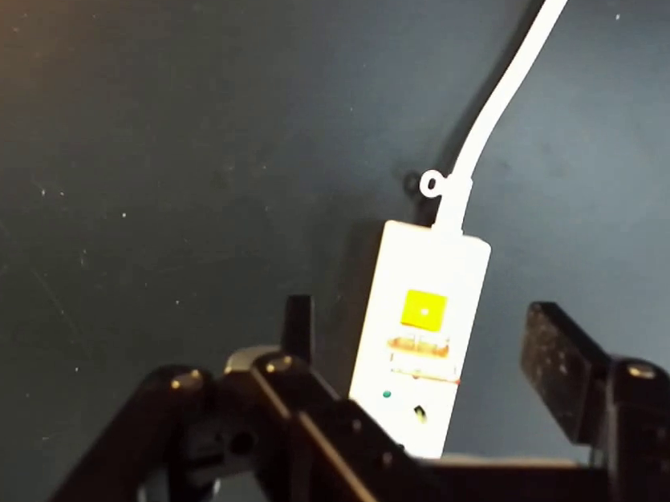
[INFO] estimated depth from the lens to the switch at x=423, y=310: 323 millimetres.
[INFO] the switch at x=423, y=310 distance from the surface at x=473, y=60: 137 millimetres.
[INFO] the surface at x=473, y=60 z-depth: 320 millimetres.
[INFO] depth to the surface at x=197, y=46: 315 millimetres.
